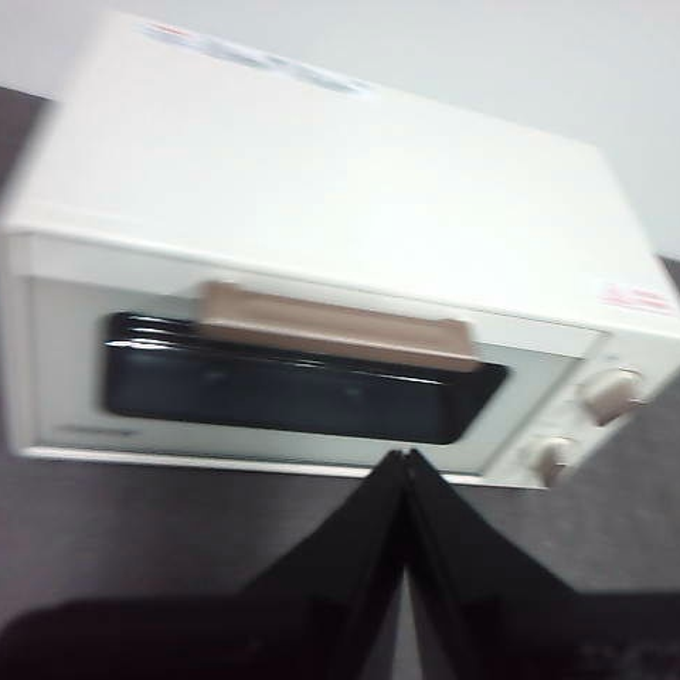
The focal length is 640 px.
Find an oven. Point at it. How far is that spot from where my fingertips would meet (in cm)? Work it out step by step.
Where the fingertips would meet: pixel (408, 495), depth ≈ 12.3 cm
Oven: pixel (323, 255), depth ≈ 31.8 cm
Ahead = object depth - fingertip depth = 31.8 - 12.3 = 19.5 cm
Right of the fingertips ≈ -4.0 cm
Down from the fingertips ≈ -7.2 cm
Total distance = sqrt(ahead^2 + right^2 + down^2) = sqrt(19.5^2 + (-4.0)^2 + (-7.2)^2) = 21.2 cm
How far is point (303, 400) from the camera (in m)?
0.39
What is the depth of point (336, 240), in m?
0.33
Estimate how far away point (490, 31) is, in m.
0.64
